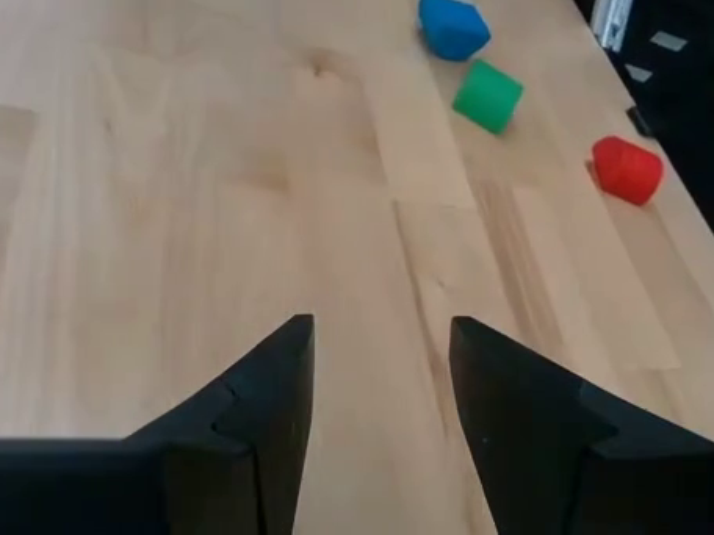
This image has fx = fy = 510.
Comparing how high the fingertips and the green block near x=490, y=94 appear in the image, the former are lower.
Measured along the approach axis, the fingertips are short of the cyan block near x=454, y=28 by 21.8 cm.
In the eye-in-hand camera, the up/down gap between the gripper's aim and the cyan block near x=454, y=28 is 8.1 cm up.
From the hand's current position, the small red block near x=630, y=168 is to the right.
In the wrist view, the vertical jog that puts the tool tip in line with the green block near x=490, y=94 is 4.6 cm up.
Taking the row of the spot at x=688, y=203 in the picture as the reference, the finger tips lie below it.
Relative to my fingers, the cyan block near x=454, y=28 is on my right.
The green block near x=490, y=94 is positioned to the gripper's right.
